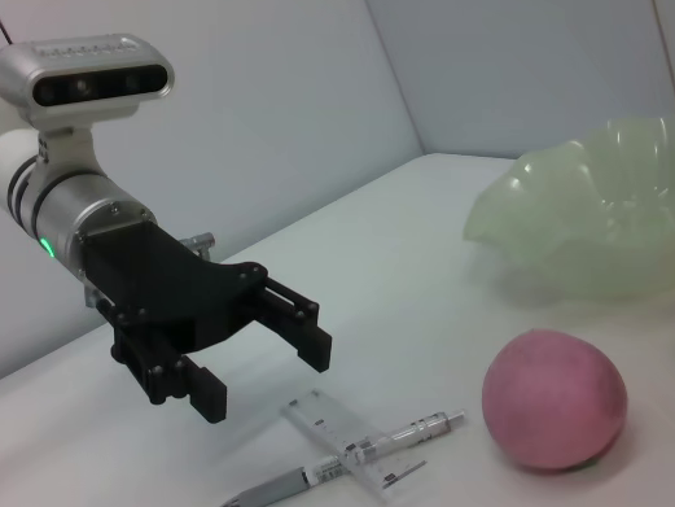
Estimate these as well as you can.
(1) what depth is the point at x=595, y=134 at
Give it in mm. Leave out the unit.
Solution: 611
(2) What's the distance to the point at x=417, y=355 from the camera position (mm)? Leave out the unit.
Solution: 521
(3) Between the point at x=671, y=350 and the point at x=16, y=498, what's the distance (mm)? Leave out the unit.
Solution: 441
